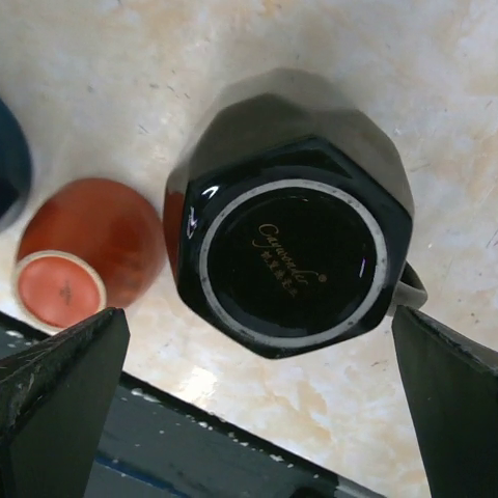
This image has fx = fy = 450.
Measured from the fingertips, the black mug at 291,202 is 2 inches away.
